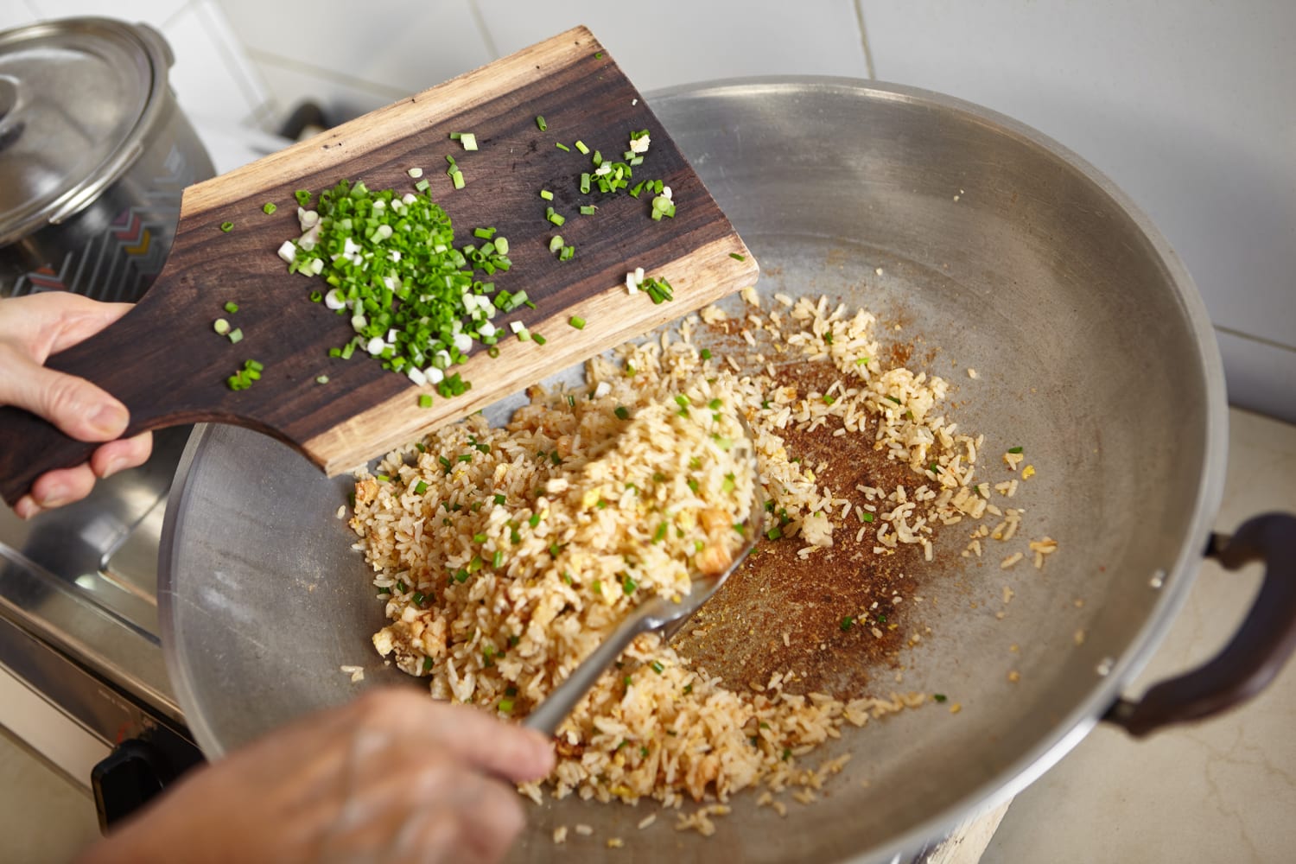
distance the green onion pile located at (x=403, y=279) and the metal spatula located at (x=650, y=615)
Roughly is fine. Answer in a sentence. The distance separating the green onion pile located at (x=403, y=279) and the metal spatula located at (x=650, y=615) is roughly 8 in.
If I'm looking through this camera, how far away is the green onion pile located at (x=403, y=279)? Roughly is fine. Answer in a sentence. Looking through the camera, the green onion pile located at (x=403, y=279) is about 25 in away.
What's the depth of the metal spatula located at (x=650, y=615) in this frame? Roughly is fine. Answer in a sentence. From the look of it, the metal spatula located at (x=650, y=615) is 23 in from the camera.
